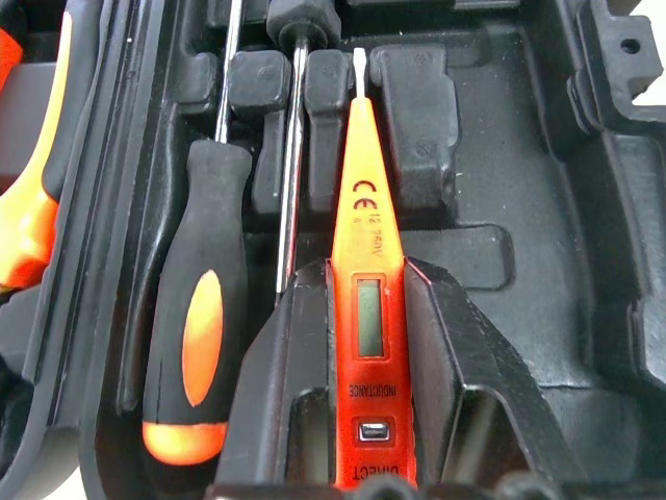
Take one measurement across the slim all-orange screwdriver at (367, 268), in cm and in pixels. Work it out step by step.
True span ≈ 1.6 cm
Opposite edges: (332, 269), (403, 268)
Span in pixels = sqrt((403 - 332)^2 + (269 - 268)^2) = 71 px
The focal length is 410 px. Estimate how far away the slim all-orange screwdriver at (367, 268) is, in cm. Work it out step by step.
Distance = focal length * true span / span in pixels = 410 * 1.6 / 71 = 9.2 cm
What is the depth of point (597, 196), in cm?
11.0
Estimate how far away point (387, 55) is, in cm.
11.8
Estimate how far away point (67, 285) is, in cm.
9.9
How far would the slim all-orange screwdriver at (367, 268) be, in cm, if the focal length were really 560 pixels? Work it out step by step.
Distance = focal length * true span / span in pixels = 560 * 1.6 / 71 = 12.6 cm
